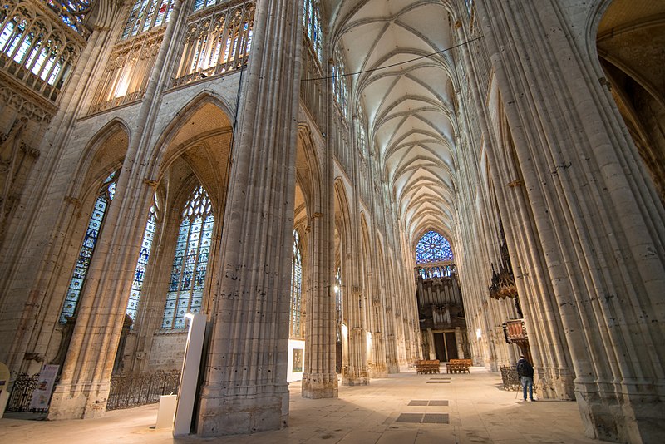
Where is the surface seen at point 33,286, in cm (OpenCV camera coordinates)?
(-917, 198, 1002)

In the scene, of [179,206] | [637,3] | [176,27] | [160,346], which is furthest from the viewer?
[179,206]

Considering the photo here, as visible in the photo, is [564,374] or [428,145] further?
[428,145]

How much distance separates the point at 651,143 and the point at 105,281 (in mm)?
17599

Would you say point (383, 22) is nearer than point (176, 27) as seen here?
No

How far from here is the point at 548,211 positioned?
6230 mm

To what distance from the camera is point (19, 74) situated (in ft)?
40.4

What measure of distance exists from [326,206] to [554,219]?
27.6 feet

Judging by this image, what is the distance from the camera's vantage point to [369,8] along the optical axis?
1914 centimetres

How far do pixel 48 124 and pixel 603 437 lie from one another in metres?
18.4

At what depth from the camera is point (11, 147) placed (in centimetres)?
1159

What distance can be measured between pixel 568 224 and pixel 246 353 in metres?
6.22

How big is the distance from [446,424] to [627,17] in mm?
10867

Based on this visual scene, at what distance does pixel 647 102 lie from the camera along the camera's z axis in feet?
35.7

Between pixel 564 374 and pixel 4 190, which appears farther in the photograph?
pixel 4 190

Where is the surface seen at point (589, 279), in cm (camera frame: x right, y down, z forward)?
(395, 89, 502)

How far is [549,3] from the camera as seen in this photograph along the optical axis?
7.08 m

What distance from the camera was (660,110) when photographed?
34.6 feet

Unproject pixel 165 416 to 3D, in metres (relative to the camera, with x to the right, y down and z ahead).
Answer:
(-3.17, 3.69, 6.18)

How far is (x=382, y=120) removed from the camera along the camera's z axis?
27.2 m

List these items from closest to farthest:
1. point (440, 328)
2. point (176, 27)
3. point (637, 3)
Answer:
point (637, 3), point (176, 27), point (440, 328)

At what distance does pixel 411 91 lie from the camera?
26.2m

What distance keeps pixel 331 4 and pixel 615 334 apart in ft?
62.0
